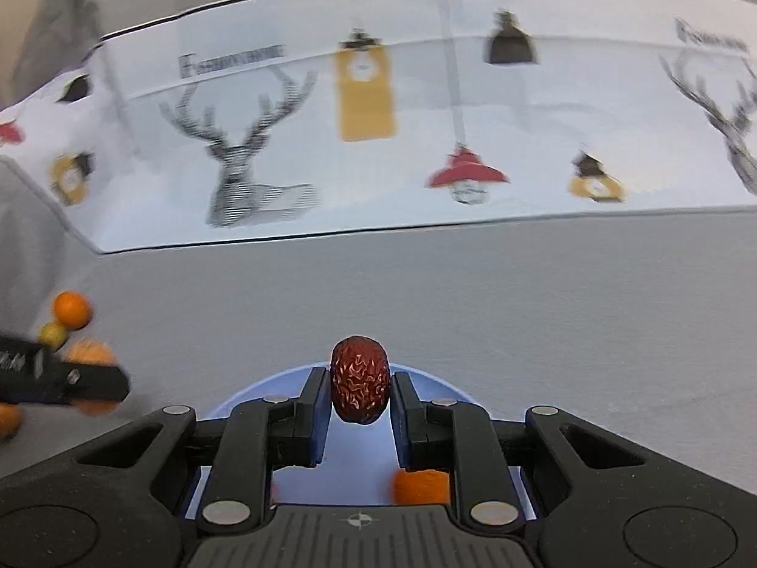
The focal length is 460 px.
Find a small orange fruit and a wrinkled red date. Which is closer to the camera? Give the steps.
Small orange fruit: pixel (421, 486), depth ≈ 20.6 cm
Wrinkled red date: pixel (360, 376), depth ≈ 13.2 cm
Comparison: 13.2 < 20.6
Closer: wrinkled red date
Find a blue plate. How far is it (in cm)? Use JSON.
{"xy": [354, 475], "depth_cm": 24.0}
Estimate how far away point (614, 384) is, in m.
0.257
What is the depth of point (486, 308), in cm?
32.9
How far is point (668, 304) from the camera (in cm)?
29.6
